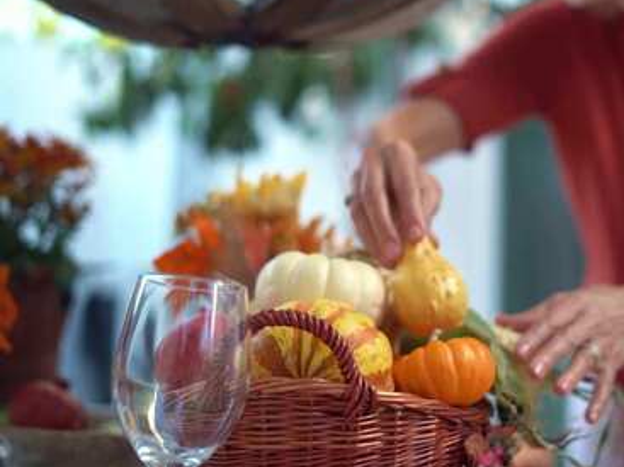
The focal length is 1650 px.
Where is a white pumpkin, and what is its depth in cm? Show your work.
Pixel: (320, 282)
Opposite edges: (257, 279), (385, 287)
Apparent span = √((385 - 257)² + (287 - 279)²) = 128 px
Real span ≈ 10.4 cm
Depth = focal length × real span / apparent span = 1650 × 10.4 / 128 = 134.1 cm
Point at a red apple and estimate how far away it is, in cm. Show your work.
Pixel: (46, 408)
Opposite edges: (11, 401), (87, 416)
Apparent span = √((87 - 11)² + (416 - 401)²) = 77 px
Real span ≈ 7.0 cm
Depth = focal length × real span / apparent span = 1650 × 7.0 / 77 = 150.0 cm
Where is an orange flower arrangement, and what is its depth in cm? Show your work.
Pixel: (247, 230)
Opposite edges: (153, 262), (320, 218)
Apparent span = √((320 - 153)² + (262 - 218)²) = 173 px
Real span ≈ 16.6 cm
Depth = focal length × real span / apparent span = 1650 × 16.6 / 173 = 158.3 cm
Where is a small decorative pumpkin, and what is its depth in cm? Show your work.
Pixel: (318, 354)
Opposite edges: (250, 348), (391, 348)
Apparent span = 391 - 250 = 141 px
Real span ≈ 10.8 cm
Depth = focal length × real span / apparent span = 1650 × 10.8 / 141 = 126.4 cm
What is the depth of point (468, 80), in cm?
199.3
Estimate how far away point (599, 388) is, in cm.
143.7
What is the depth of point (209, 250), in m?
1.574
